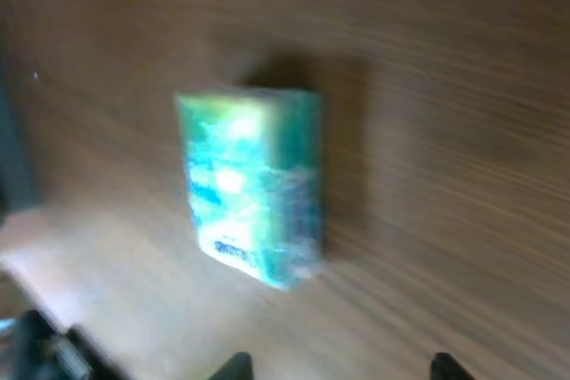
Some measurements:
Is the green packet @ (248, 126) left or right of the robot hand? My answer: left.
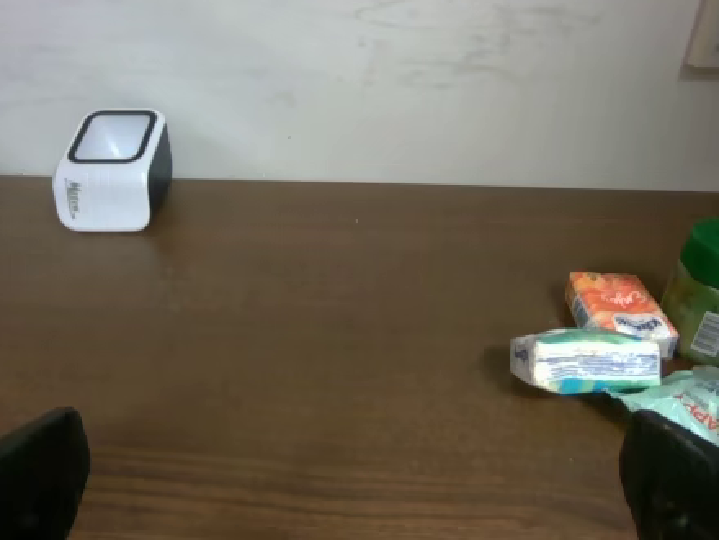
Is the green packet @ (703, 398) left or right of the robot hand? My answer: right.
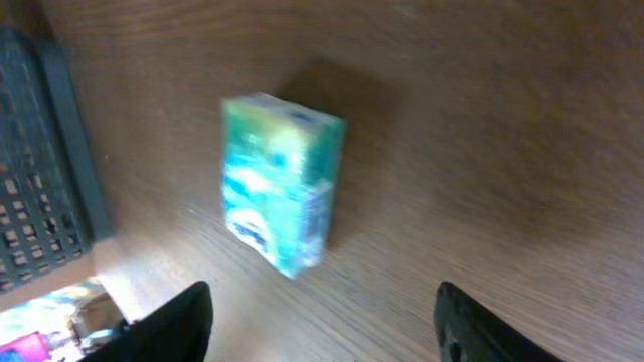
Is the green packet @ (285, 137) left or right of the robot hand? My answer: left.
